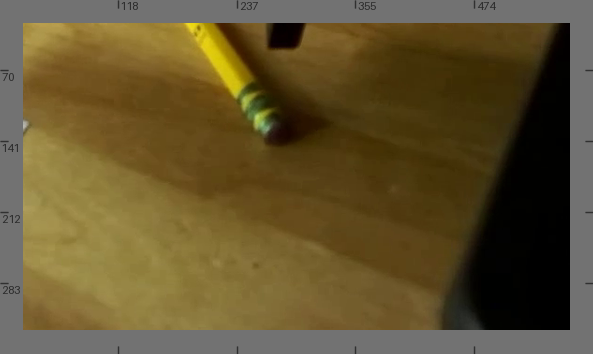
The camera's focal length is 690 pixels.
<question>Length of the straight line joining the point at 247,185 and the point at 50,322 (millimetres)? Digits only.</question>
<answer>48</answer>
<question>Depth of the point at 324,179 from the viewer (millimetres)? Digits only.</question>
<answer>147</answer>
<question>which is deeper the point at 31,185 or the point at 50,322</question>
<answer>point at 31,185</answer>
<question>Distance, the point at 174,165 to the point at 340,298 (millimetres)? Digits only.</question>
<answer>46</answer>
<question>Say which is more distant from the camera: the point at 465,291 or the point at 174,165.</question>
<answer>point at 174,165</answer>
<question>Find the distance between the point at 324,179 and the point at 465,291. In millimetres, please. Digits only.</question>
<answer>78</answer>
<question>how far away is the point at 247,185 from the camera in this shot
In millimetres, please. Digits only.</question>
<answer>144</answer>
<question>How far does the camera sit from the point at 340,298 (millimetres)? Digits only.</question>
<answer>127</answer>
